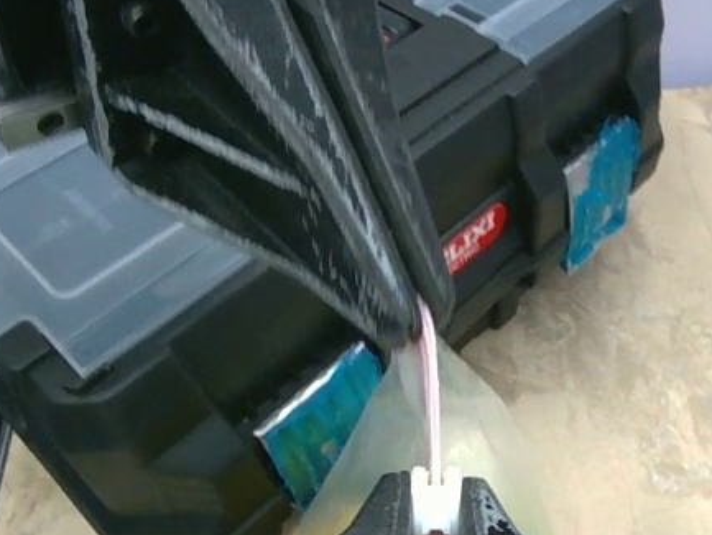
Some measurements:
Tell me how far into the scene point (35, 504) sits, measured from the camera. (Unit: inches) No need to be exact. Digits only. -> 18
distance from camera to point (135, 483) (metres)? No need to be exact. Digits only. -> 0.29
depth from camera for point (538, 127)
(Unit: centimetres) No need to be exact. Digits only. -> 37
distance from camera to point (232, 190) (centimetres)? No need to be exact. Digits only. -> 16
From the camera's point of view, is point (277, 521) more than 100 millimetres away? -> yes
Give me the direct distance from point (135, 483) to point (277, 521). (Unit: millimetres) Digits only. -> 78
